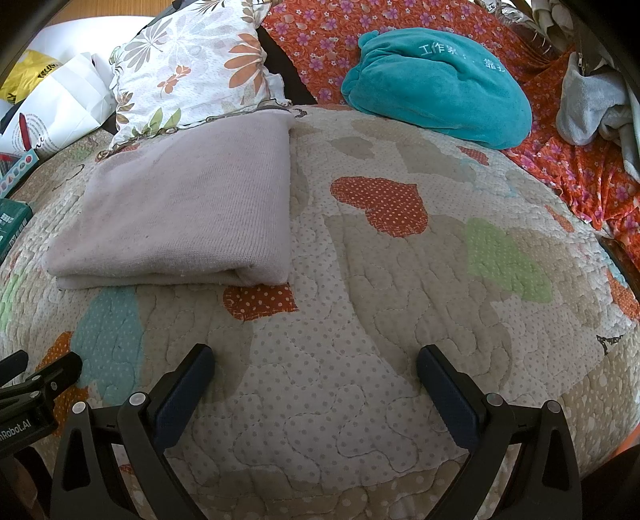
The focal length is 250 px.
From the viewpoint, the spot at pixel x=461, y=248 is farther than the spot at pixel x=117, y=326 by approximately 0.042m.
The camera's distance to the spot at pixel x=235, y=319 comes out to 0.120m.
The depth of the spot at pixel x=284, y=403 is 0.093m.
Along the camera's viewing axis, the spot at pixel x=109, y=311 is 0.119m out.
